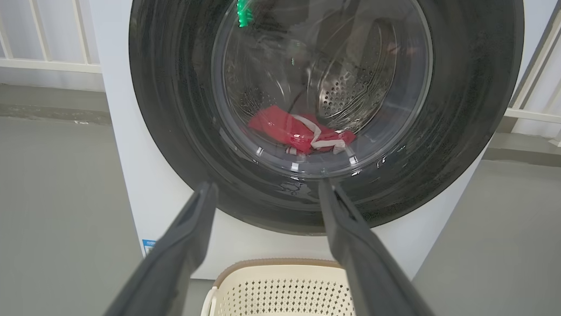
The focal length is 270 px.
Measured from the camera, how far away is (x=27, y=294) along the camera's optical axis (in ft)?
1.62

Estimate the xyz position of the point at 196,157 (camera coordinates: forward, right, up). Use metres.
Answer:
(0.362, -0.116, 0.001)

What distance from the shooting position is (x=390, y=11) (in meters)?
0.31

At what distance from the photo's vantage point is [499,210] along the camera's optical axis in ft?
2.96

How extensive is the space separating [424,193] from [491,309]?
0.43 meters

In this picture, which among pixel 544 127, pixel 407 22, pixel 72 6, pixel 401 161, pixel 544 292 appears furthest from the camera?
pixel 544 127

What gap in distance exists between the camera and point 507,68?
0.939ft

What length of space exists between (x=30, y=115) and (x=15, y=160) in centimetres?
31.6

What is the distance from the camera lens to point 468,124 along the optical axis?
1.081 ft

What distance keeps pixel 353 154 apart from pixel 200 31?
29.0 cm

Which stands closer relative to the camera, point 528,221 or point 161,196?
point 161,196

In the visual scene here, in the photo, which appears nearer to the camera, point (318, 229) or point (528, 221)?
point (318, 229)

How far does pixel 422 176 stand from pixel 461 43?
7.02 inches

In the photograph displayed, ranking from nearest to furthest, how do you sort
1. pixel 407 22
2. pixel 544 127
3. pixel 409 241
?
pixel 407 22 → pixel 409 241 → pixel 544 127

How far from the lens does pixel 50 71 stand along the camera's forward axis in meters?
1.04

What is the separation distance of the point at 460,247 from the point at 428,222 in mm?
363

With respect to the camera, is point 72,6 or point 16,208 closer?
point 16,208

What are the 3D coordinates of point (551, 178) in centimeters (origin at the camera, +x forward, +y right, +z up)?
(105.6, 109.7, -8.4)

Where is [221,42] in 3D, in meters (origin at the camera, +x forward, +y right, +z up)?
(0.326, -0.076, 0.147)

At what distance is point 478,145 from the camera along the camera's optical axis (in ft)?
1.12

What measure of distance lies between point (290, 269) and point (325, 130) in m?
0.26

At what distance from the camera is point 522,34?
26.4cm

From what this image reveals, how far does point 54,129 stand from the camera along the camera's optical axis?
1011 mm
